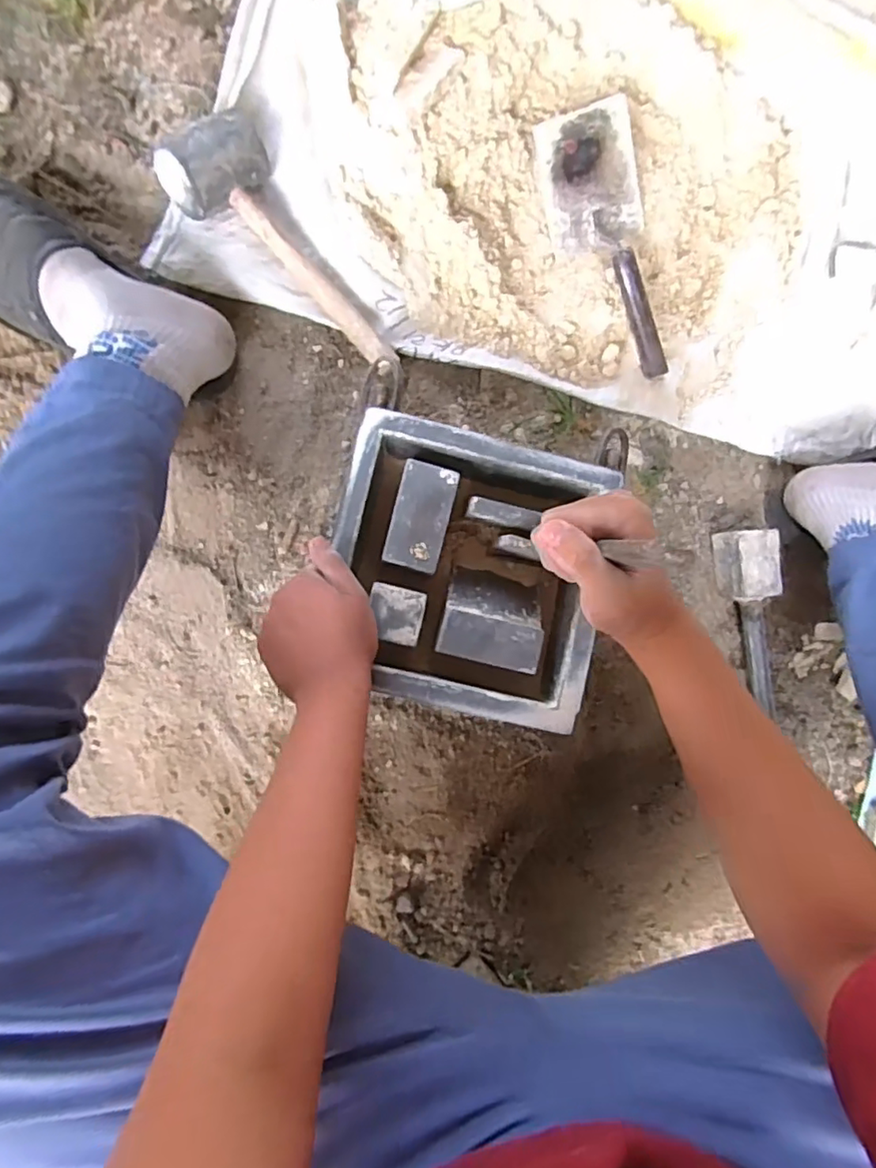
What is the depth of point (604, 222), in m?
0.625
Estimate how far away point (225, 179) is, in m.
0.563
